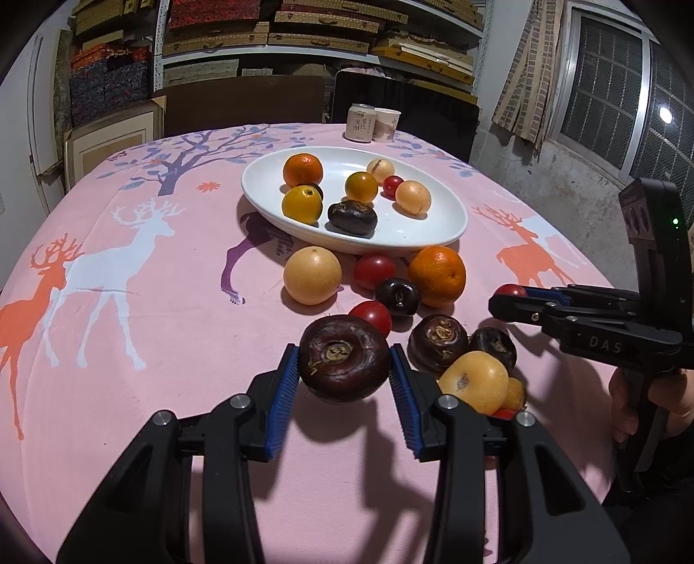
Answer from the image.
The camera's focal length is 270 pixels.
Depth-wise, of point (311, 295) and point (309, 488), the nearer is point (309, 488).
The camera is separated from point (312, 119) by 121.4 centimeters.
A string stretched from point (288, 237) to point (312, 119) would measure 128.5 centimeters.
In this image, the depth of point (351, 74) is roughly 102.8 centimeters.
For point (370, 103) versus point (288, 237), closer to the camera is point (288, 237).
